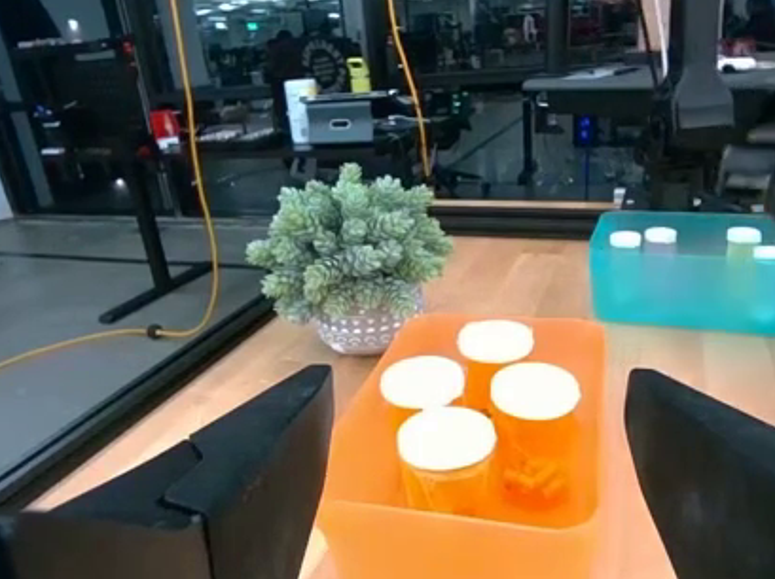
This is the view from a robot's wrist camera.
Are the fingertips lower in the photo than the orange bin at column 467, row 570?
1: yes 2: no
2
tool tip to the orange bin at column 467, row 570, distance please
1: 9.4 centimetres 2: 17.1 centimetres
2
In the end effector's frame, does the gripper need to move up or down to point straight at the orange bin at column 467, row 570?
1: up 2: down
2
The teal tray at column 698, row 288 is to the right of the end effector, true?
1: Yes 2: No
1
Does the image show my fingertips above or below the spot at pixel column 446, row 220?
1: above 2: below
2
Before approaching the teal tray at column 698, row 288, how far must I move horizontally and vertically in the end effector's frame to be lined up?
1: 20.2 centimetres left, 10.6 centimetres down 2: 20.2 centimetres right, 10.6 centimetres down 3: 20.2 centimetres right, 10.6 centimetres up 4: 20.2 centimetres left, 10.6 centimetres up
2
